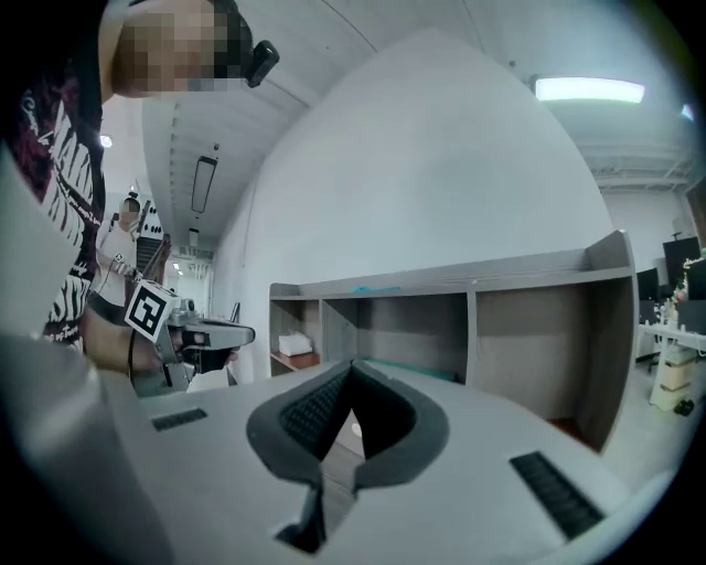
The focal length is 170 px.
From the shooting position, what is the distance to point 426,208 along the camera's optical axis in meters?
0.370

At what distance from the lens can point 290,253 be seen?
77.0 cm

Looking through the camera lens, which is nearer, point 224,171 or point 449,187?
point 449,187

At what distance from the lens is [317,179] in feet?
2.300

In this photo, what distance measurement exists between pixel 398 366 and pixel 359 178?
59.4 centimetres

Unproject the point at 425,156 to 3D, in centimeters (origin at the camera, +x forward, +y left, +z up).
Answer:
(37.5, -20.1, 33.9)

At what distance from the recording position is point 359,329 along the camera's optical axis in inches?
18.50

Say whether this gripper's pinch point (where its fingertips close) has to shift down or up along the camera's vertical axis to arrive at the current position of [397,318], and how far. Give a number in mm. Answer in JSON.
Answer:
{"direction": "down", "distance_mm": 43}

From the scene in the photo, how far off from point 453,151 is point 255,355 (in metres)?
1.425

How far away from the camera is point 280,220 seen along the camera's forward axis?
89.9cm

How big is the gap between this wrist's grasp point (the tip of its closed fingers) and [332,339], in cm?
31.3

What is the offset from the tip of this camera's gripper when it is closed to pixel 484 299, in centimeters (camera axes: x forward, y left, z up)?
(17.1, -26.9, 1.3)

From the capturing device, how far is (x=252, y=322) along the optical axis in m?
1.062

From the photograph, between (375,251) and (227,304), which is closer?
(375,251)

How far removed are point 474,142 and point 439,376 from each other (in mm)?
559

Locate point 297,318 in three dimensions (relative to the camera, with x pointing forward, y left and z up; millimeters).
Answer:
(659, 225, -160)

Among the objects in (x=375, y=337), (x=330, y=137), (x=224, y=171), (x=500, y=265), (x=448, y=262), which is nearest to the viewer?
(x=500, y=265)

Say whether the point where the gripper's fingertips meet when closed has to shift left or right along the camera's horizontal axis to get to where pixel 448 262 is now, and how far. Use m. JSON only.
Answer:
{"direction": "right", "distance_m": 0.215}

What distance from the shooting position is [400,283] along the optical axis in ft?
1.275

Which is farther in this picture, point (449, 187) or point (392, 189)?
point (392, 189)

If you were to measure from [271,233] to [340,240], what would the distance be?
63.3 centimetres

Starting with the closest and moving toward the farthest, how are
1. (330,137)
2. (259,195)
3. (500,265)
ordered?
(500,265), (330,137), (259,195)

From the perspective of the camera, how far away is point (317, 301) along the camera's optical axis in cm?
60.8

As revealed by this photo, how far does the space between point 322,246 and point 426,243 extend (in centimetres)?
37.8

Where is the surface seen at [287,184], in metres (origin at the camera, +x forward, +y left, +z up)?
(0.920, 0.402, 0.591)

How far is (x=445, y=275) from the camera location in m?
0.324

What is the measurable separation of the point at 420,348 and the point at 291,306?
19.73 inches
